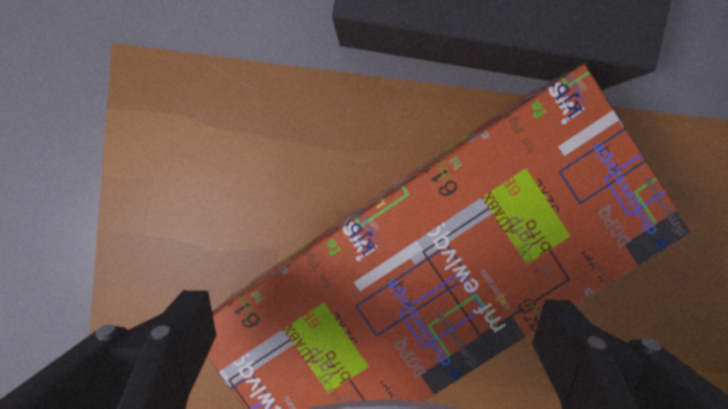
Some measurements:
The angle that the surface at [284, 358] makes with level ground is 0°.
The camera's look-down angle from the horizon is 85°.
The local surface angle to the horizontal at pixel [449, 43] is 90°.
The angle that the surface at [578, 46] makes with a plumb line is 90°.
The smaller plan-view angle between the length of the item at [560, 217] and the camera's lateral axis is 34°.
